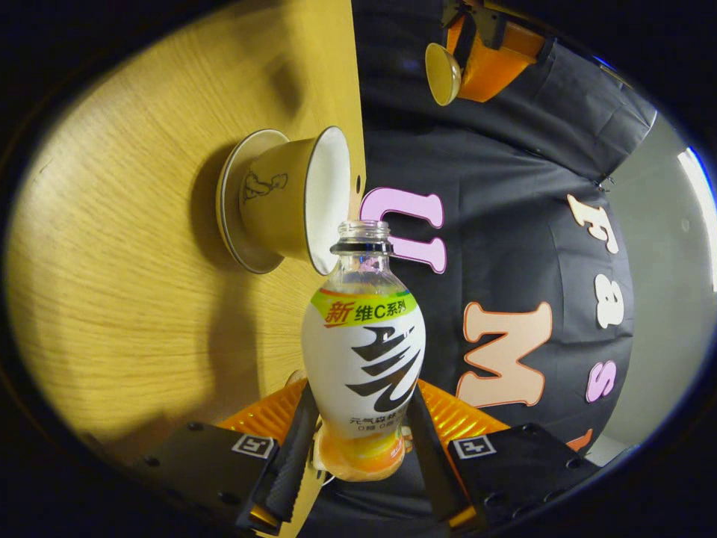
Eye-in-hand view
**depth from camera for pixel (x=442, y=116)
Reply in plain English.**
70.0 centimetres.

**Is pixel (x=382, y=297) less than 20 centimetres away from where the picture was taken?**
yes

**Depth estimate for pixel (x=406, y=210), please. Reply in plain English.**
Estimated at 74.1 centimetres.

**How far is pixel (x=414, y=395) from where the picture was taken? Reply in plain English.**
Maybe 10.6 centimetres.

